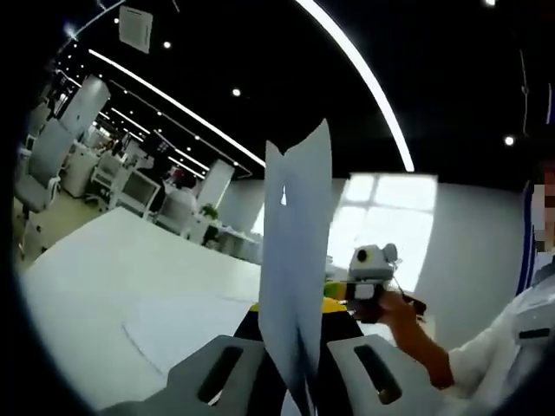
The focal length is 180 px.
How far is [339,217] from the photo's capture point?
3238mm

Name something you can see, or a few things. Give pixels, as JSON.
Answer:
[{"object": "white counter", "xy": [130, 277]}, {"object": "papers", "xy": [297, 269]}]

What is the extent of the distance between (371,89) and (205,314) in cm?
198.1

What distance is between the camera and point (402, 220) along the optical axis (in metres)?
2.42

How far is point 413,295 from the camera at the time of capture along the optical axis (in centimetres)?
182.1

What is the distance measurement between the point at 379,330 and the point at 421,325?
550mm

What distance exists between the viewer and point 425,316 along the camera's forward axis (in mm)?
1122

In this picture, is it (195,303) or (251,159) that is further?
(251,159)

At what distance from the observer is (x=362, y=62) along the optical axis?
3.716ft

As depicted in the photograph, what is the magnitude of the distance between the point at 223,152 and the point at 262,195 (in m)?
1.88

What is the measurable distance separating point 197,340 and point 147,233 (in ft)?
1.95

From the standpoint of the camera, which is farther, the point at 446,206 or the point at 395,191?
the point at 395,191

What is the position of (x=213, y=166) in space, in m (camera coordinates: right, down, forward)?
(-2.607, -1.366, 5.409)

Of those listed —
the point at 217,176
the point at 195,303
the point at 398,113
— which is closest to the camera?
the point at 195,303

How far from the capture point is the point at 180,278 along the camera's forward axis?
0.41 meters

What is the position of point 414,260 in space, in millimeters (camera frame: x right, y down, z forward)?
(1645, 702, 2031)

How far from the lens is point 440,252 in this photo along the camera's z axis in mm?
1812

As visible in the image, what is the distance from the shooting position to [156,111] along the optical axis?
137.20 inches
